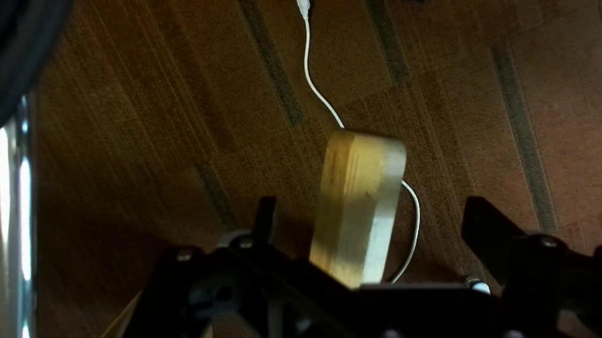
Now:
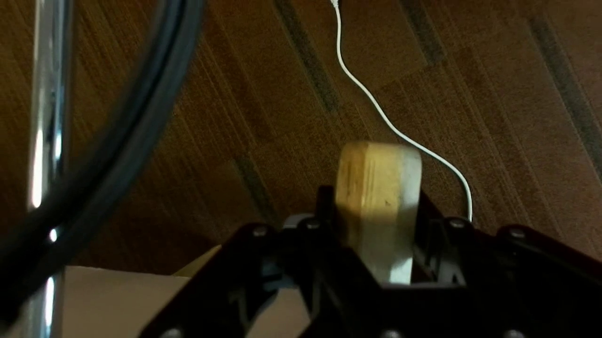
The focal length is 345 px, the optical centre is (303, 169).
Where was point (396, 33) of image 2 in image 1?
[364, 50]
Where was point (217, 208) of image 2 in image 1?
[178, 214]
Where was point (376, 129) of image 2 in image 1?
hidden
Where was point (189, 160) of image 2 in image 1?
[148, 166]
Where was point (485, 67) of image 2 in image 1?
[446, 92]
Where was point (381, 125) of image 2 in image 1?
hidden
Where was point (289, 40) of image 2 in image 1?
[255, 49]
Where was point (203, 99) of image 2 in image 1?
[163, 105]
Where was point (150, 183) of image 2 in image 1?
[107, 187]
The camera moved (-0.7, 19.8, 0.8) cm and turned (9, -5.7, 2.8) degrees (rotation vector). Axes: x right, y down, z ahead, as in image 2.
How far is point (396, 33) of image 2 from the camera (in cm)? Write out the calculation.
In image 1: (364, 50)
Lens distortion: small
With the camera's turn undone = (364, 50) rotated by (-9, 5.7, -2.8) degrees = (392, 103)
Shift in y = 103 - 33 = 70 px
Pixels from centre = 103 - 169 = -66 px
Depth = (focal length × move down - pixels from centre × move ahead) / shift = (345 × 19.8 - (-66) × 0.8) / 70 = (6831 - (-52.8)) / 70 = 6883.8 / 70 = 98.3 cm
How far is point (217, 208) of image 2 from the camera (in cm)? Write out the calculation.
In image 1: (178, 214)
Lens distortion: small
With the camera's turn undone = (178, 214) rotated by (-9, 5.7, -2.8) degrees = (216, 274)
Shift in y = 274 - 208 = 66 px
Pixels from centre = 274 - 169 = 105 px
Depth = (focal length × move down - pixels from centre × move ahead) / shift = (345 × 19.8 - 105 × 0.8) / 66 = (6831 - 84) / 66 = 6747 / 66 = 102.2 cm
